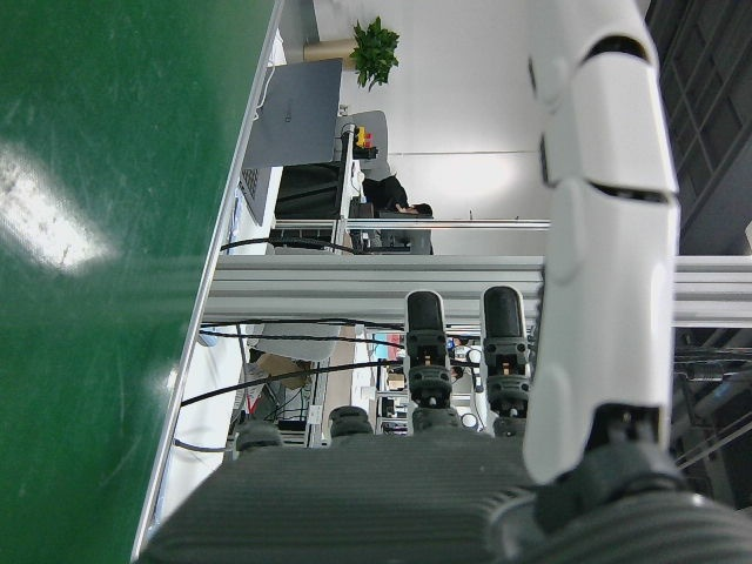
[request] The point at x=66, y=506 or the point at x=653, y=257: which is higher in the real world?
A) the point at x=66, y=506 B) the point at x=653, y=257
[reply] B)
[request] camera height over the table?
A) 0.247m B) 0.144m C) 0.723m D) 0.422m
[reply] B)
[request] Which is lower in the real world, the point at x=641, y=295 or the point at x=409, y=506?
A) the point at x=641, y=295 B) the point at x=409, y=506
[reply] B)
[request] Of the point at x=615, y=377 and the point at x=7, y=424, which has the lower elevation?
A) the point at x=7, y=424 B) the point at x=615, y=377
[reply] A)
